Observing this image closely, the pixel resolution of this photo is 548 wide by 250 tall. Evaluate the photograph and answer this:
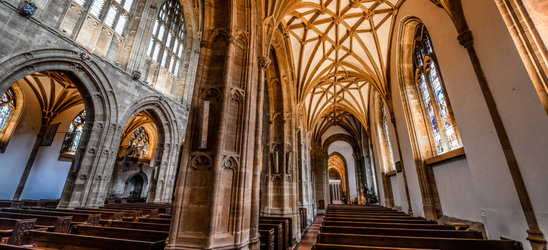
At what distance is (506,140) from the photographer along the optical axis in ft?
12.8

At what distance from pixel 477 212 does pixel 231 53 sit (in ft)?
23.8

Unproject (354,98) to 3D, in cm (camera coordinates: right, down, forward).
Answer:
(648, -212, 1695)

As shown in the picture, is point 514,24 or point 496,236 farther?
point 496,236

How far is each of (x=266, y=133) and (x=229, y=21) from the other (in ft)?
18.4

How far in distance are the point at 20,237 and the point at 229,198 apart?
391 centimetres

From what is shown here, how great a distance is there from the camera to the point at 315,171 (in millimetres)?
23031

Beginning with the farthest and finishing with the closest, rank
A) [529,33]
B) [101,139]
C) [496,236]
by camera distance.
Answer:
[101,139]
[496,236]
[529,33]

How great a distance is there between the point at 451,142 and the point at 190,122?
25.6ft

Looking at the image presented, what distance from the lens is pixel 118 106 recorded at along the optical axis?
380 inches

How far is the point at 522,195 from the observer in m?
3.65

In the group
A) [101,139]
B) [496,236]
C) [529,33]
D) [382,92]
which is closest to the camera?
[529,33]

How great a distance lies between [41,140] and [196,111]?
16.6 m

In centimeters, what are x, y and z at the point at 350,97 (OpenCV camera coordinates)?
(635, -224, 1730)

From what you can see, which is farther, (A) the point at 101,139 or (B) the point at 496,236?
(A) the point at 101,139

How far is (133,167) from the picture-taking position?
1989cm

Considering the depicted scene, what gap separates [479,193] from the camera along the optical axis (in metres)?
4.98

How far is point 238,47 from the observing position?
4.75 m

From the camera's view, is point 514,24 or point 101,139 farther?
point 101,139

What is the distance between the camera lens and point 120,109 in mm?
9742

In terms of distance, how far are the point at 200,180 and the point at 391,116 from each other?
32.5 ft

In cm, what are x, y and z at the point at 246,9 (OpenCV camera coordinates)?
(-67, -278, 506)

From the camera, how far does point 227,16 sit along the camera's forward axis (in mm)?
4945
